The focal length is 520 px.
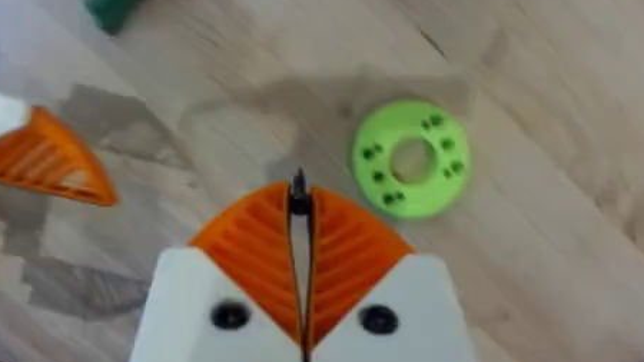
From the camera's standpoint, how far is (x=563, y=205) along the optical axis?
1.466 feet

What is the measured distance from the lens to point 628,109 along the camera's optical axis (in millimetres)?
436

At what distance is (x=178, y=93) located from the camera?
39.6 cm

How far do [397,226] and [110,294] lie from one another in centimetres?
24.2

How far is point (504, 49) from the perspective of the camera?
0.417 meters

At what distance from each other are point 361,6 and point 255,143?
13.3cm

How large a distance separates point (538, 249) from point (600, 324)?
0.091m

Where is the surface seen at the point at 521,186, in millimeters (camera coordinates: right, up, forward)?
(163, -5, 440)

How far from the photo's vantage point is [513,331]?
18.26 inches

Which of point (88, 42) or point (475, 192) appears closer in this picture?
point (88, 42)

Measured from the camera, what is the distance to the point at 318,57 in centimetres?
40.3

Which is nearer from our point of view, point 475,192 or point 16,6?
point 16,6

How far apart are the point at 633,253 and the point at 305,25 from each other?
1.103 ft

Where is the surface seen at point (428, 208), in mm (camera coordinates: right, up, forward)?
(83, -21, 415)

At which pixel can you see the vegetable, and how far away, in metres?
(411, 158), 0.423 metres

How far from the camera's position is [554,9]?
0.415 m

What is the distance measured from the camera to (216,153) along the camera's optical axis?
408 millimetres
